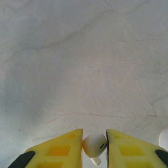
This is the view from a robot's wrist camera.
Query: Compute the depth of the white earbud seen at [94, 144] in camera coordinates. (Unit: m)
Result: 0.086 m
